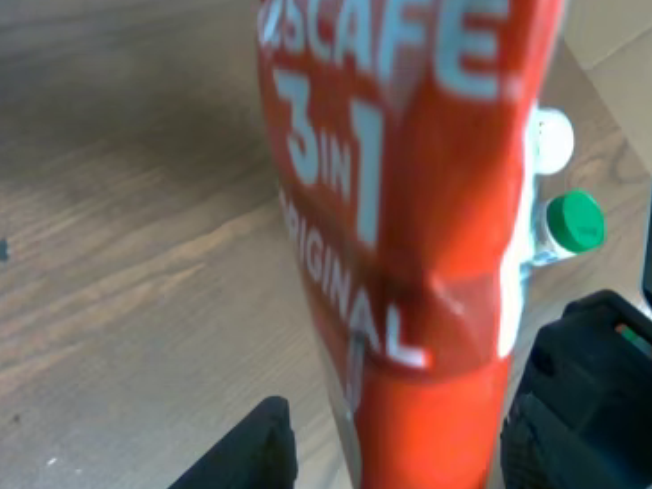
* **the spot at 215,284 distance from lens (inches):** 19.1
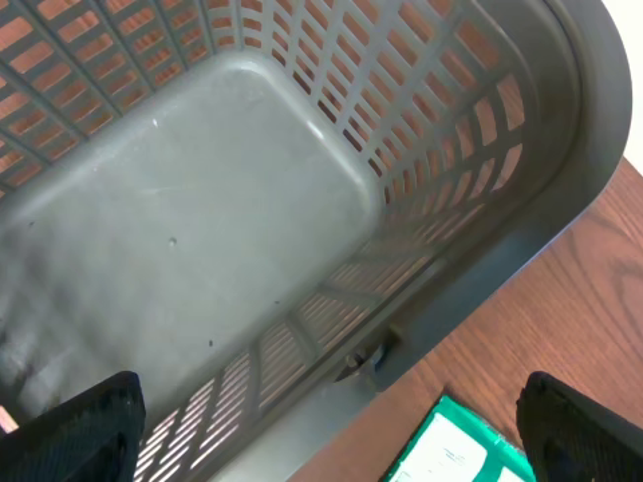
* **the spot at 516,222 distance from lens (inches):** 6.6
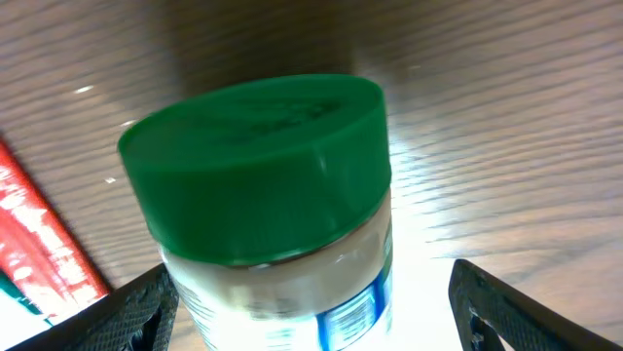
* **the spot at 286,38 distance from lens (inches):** 4.1
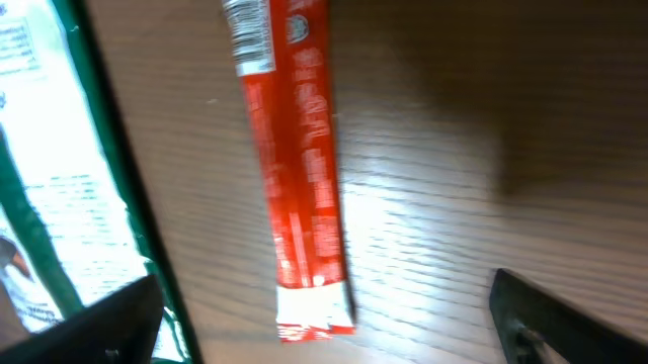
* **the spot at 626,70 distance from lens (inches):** 3.6
